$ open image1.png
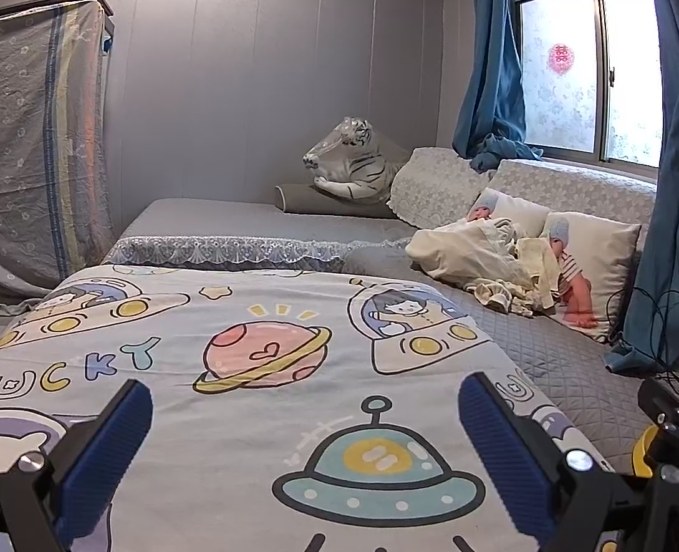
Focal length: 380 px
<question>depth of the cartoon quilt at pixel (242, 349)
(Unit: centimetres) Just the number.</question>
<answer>46</answer>
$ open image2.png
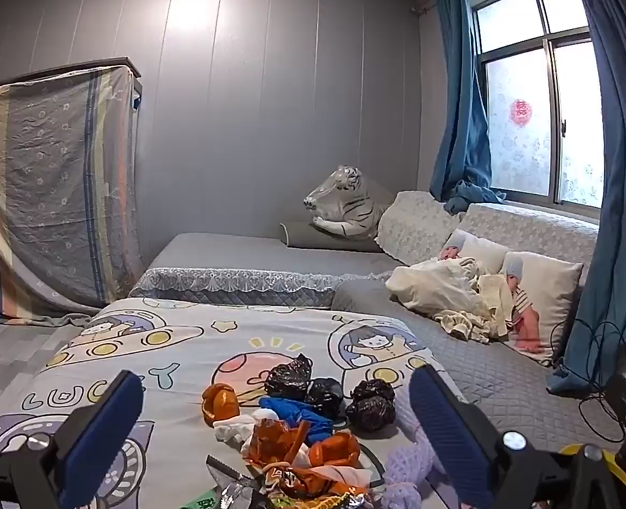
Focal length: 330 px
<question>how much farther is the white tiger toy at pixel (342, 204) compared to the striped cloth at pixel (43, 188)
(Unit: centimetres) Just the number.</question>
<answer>90</answer>
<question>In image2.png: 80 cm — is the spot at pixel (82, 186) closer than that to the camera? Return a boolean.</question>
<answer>false</answer>
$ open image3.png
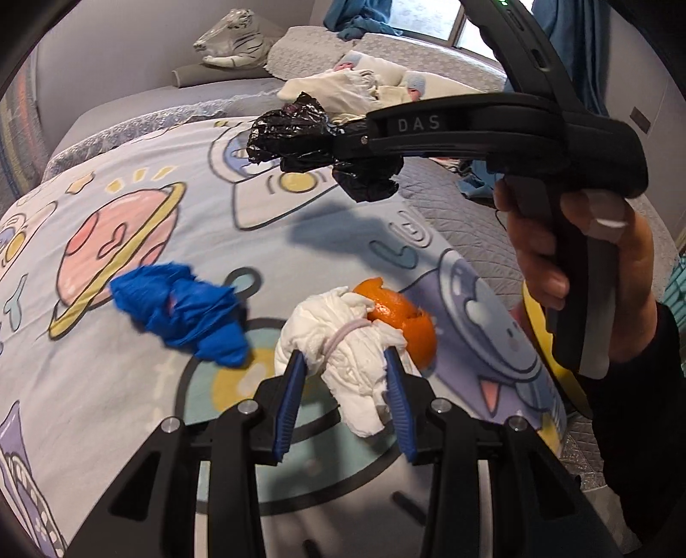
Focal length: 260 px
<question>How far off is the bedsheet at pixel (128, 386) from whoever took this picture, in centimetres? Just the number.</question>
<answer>12</answer>
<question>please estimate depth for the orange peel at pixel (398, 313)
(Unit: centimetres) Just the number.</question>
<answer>15</answer>
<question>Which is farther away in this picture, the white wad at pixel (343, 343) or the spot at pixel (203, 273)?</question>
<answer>spot at pixel (203, 273)</answer>
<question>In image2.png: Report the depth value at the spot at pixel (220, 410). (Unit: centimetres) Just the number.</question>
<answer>38</answer>
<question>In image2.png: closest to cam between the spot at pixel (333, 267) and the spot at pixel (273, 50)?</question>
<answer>spot at pixel (333, 267)</answer>
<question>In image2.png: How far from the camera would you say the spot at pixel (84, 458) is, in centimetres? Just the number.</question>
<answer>6</answer>
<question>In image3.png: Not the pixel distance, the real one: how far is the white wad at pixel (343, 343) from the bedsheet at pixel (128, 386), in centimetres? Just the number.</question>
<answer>15</answer>
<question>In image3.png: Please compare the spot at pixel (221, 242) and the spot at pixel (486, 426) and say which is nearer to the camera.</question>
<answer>spot at pixel (486, 426)</answer>
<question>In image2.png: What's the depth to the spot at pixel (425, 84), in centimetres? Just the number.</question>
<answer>252</answer>
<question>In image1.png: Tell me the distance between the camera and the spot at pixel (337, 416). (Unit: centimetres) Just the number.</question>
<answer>36</answer>
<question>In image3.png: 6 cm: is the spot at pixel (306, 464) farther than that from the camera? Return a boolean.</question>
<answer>true</answer>
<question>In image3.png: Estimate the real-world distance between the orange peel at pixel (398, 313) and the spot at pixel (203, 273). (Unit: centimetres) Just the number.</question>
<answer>15</answer>
